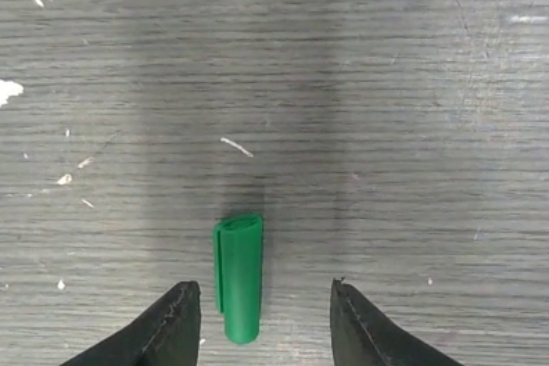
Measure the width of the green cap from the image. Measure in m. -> 0.013
